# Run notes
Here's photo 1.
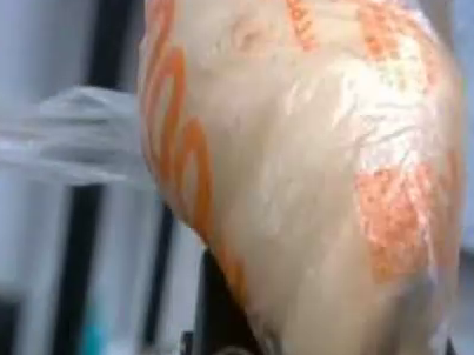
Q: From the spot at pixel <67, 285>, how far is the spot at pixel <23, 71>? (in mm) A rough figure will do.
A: 207 mm
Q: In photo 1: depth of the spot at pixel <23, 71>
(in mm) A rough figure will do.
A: 689 mm
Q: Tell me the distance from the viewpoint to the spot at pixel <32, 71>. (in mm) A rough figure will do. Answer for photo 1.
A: 704 mm
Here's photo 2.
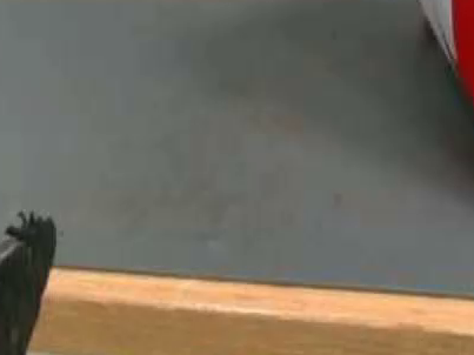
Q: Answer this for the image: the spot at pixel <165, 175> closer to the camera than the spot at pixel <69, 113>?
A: yes
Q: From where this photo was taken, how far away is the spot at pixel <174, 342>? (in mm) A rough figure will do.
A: 217 mm
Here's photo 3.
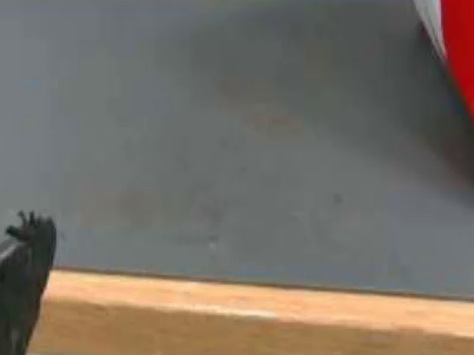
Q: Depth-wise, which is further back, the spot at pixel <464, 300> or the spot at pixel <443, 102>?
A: the spot at pixel <443, 102>
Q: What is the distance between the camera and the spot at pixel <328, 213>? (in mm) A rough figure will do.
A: 252 mm
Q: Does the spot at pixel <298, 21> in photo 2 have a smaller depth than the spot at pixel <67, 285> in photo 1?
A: yes
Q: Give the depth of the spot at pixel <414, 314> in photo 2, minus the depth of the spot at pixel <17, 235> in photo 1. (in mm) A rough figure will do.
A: -560 mm
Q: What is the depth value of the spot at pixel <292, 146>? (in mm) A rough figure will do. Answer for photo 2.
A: 302 mm
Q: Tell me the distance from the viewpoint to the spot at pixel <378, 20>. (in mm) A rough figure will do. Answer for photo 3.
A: 470 mm
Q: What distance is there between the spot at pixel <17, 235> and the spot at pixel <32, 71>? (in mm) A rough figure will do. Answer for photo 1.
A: 168 mm
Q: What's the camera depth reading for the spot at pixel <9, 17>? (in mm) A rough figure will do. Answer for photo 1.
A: 645 mm
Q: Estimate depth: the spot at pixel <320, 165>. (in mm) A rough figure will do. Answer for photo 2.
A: 287 mm
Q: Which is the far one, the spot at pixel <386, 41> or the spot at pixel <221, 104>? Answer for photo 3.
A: the spot at pixel <386, 41>
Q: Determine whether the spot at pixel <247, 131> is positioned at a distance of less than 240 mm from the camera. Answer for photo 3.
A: no
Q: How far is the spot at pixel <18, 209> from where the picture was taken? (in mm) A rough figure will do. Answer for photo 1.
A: 746 mm
